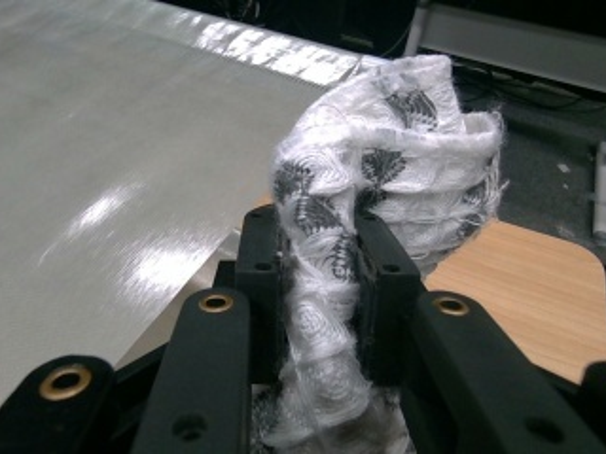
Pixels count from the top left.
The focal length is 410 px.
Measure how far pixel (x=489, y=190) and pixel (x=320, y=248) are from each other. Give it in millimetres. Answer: 54
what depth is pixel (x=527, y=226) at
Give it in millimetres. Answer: 1265
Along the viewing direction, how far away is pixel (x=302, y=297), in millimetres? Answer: 88
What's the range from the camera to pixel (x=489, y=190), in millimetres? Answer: 114
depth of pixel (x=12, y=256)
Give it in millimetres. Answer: 338
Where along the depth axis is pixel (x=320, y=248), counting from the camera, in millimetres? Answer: 90
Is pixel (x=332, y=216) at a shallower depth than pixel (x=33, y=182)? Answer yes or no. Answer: Yes.
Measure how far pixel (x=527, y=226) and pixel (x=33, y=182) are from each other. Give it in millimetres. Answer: 1279
